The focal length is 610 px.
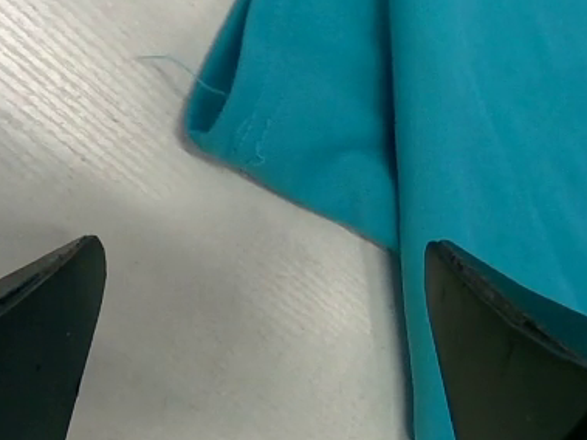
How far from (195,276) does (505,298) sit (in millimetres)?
118

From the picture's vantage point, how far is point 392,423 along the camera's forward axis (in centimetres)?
25.1

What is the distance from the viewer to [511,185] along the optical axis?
0.263 m

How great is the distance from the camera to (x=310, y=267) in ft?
0.726

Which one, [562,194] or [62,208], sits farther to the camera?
[562,194]

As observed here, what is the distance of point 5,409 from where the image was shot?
3.88 inches

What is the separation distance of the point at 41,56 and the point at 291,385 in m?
0.139

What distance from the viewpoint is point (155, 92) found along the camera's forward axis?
0.605 feet

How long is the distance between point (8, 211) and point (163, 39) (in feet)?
0.222

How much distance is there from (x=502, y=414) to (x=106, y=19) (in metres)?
0.146

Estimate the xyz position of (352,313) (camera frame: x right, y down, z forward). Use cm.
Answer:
(2.2, 3.5, 23.3)

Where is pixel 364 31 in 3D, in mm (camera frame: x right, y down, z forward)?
(26, -67, 214)

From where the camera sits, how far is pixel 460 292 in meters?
0.121

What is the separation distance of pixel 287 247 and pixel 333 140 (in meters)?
0.041

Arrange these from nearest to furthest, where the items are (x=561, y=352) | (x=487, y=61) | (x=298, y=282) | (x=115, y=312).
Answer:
1. (x=561, y=352)
2. (x=115, y=312)
3. (x=298, y=282)
4. (x=487, y=61)

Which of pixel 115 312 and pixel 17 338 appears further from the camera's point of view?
pixel 115 312

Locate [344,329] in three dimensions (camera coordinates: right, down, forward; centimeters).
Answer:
(1.9, 4.1, 23.3)

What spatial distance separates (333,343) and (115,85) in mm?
121

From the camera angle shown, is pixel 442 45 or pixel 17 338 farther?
pixel 442 45

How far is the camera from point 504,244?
0.266m

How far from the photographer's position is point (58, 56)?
0.556 feet

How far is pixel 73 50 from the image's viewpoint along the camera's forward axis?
0.562ft

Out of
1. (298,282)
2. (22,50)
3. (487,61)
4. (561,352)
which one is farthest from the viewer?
(487,61)
